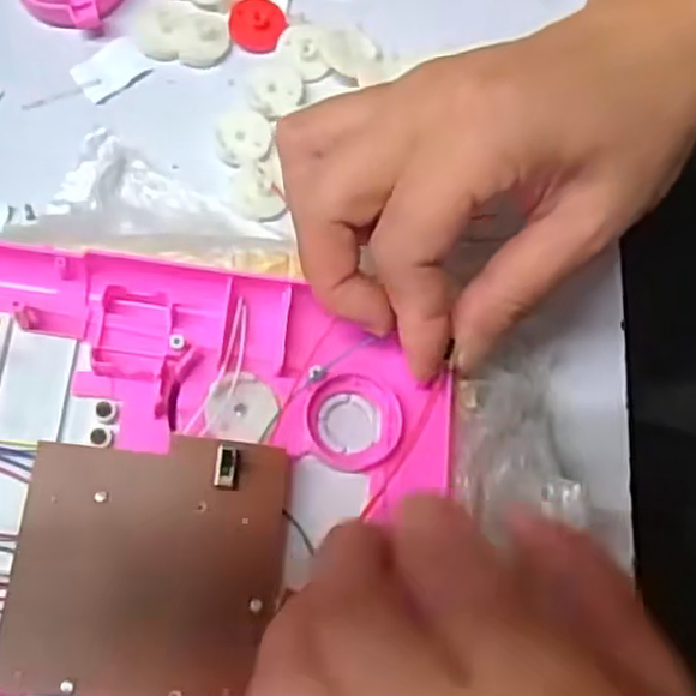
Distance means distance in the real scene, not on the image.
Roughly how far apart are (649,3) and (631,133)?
0.045m

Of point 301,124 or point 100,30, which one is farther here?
point 100,30

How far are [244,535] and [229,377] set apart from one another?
5.1 cm

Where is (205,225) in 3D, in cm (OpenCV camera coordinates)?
(-5.4, -4.7, 31.1)

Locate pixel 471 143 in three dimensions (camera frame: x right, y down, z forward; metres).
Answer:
(0.031, -0.053, 0.215)

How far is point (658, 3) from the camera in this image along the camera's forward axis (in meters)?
0.239

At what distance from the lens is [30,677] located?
21.8 centimetres

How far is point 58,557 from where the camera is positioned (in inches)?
9.10

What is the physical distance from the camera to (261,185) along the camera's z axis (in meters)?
0.314

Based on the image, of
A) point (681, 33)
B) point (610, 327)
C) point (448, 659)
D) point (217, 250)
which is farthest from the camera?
point (610, 327)

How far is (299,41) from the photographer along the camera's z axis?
1.089ft

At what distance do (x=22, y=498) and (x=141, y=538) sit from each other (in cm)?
3.6

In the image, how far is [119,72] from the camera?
0.334 meters

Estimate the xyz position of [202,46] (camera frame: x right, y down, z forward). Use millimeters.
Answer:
(-60, -124, 335)

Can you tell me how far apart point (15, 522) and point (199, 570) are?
0.054 m

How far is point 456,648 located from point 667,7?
0.604 ft

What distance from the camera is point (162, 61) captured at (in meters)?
0.336

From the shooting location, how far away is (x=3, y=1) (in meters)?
0.341

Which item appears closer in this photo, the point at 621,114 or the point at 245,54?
the point at 621,114

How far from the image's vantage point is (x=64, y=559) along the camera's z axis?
23.1cm

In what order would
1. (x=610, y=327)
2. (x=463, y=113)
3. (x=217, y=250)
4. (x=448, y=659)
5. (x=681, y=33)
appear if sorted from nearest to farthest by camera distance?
(x=448, y=659) < (x=463, y=113) < (x=681, y=33) < (x=217, y=250) < (x=610, y=327)

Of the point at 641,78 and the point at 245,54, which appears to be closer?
the point at 641,78
